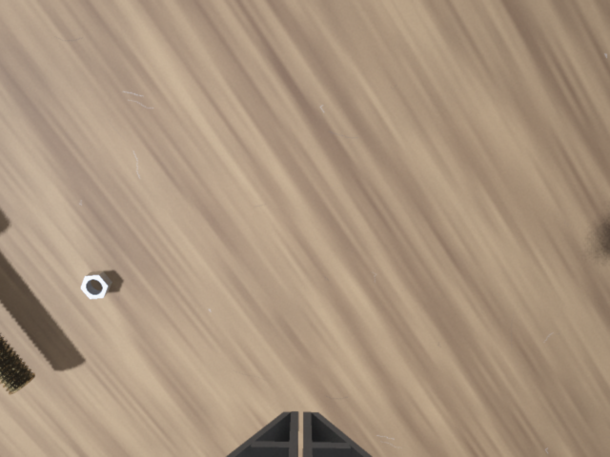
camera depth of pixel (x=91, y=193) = 20.6 cm
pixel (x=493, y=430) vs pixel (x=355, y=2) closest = pixel (x=355, y=2)
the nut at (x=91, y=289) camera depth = 21.4 cm
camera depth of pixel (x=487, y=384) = 22.6 cm
